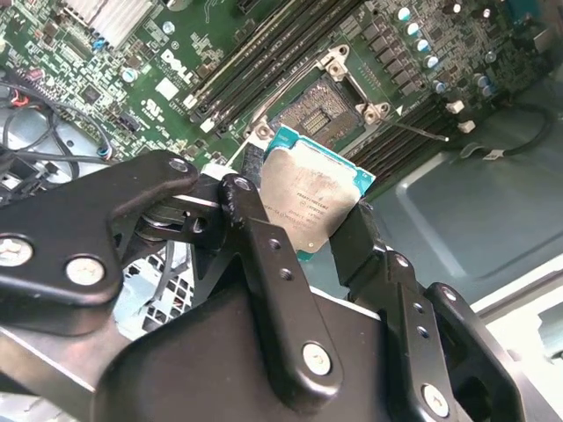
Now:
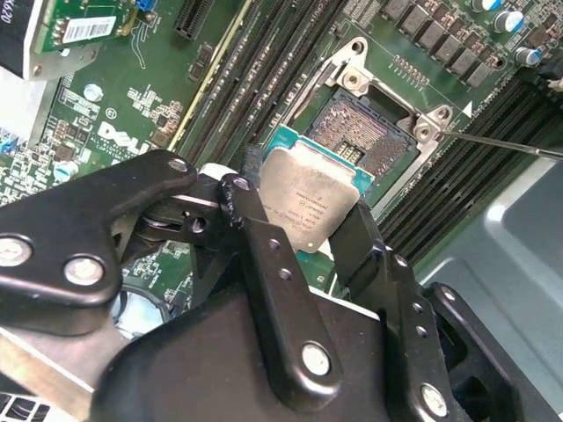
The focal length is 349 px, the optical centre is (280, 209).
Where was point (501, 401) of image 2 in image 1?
on the gripper
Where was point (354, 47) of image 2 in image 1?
[340, 50]
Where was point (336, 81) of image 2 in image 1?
[325, 67]
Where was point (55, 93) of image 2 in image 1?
[142, 21]
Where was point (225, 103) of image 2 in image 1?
[252, 61]
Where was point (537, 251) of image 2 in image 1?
[419, 206]
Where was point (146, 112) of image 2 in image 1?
[199, 51]
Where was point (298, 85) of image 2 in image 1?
[301, 63]
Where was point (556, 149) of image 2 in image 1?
[446, 152]
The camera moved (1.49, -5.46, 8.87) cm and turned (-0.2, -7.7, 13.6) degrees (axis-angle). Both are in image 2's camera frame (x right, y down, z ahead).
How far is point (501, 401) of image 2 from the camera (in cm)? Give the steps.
In image 1: it moves with the camera, so can't triangulate
Depth by eye ≈ 8.5 cm
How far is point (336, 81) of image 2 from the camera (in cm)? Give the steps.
In image 1: (325, 67)
Lens distortion: small
Corrected for the turn = (325, 67) rotated by (0.2, 7.7, -13.6) degrees = (337, 50)
Shift in y = 50 - 81 = -31 px
Pixels from centre = 50 - 209 = -159 px
Depth = (focal length * move down - pixels from centre * move ahead) / shift = (349 * (-5.46) - (-159) * 8.87) / (-31) = (-1905.54 - (-1410.33)) / (-31) = -495.21 / (-31) = 16.0 cm
